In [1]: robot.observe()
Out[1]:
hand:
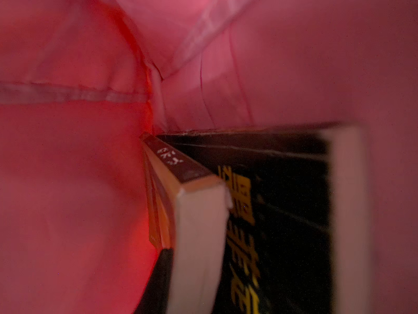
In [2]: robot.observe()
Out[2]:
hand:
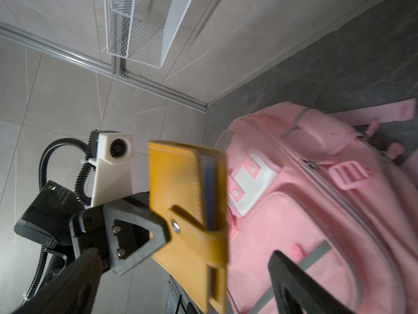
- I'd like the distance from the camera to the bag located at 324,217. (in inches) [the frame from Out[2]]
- 9.5 inches
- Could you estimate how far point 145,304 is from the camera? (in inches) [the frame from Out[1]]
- 2.3 inches
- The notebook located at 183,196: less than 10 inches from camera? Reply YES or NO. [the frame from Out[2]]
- YES
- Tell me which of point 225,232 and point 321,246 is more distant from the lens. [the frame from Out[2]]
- point 321,246
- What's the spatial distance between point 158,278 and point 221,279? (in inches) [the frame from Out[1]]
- 2.1 inches
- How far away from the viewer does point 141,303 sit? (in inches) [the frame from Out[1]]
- 2.4 inches
